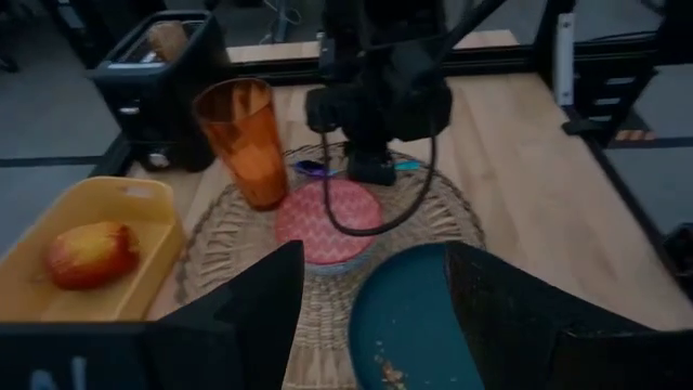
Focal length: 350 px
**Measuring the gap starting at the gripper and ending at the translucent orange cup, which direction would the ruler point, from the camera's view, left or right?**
Left

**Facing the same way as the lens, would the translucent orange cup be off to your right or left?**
Left

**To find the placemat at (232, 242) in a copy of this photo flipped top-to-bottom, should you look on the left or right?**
Left

